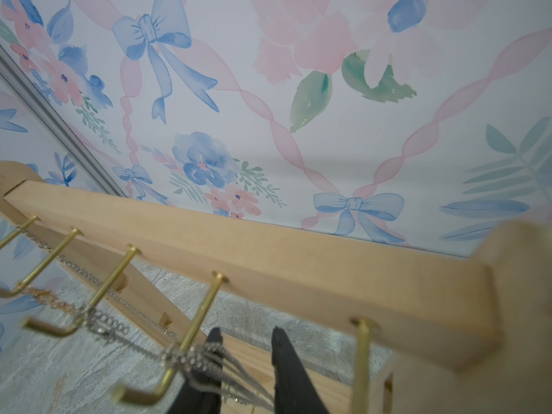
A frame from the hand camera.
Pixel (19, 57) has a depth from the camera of 420 millimeters.
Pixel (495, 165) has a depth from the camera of 319 millimeters.
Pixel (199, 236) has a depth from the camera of 70 millimeters.
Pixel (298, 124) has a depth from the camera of 356 millimeters.
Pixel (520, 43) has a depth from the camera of 237 millimeters.
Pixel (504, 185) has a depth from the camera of 334 millimeters.
